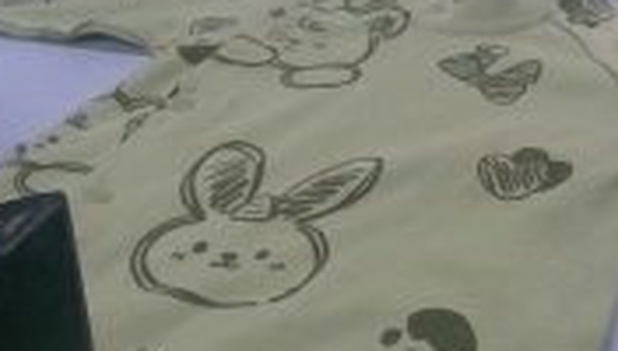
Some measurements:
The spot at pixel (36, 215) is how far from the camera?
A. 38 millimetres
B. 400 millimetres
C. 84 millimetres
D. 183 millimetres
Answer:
C. 84 millimetres
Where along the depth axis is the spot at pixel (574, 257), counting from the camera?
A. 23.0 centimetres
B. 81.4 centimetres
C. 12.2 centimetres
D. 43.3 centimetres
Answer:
A. 23.0 centimetres
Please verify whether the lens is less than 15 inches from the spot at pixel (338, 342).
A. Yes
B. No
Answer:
A. Yes
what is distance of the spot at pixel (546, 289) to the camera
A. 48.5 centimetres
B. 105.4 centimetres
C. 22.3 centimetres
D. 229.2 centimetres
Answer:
C. 22.3 centimetres
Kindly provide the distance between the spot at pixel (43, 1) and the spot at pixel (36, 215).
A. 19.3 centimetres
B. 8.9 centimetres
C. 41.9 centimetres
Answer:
C. 41.9 centimetres
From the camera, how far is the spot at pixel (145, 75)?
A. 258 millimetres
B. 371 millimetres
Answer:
B. 371 millimetres
